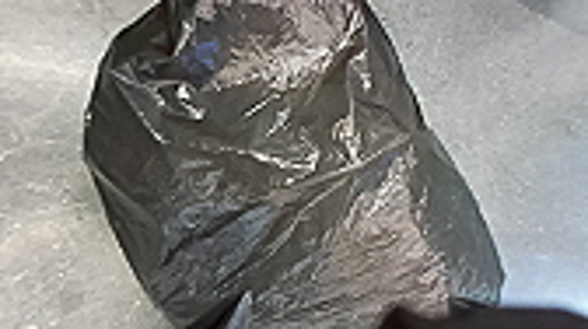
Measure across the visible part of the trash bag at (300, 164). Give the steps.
Physical span ≈ 25.8 cm
Edge pixels: (89, 164), (453, 164)
Span in the image = 453 - 89 = 364 px
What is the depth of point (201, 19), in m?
0.18
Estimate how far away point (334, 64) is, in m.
0.20
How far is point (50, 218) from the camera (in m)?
0.29
